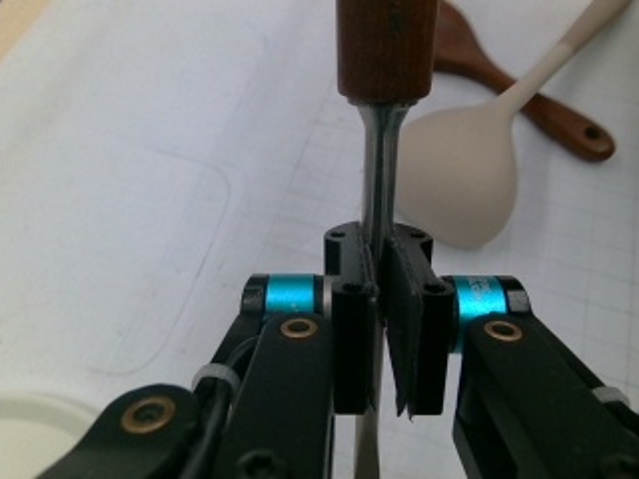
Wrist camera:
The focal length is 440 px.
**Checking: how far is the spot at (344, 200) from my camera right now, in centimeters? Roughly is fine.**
Looks like 28 centimeters.

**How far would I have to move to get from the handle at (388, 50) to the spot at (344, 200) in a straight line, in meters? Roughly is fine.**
I get 0.20 meters.

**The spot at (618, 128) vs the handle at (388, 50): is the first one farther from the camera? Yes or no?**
Yes

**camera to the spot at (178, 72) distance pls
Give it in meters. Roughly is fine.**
0.33 meters or so.

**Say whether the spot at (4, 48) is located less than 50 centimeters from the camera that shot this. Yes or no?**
Yes

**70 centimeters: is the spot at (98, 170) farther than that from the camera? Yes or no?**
No

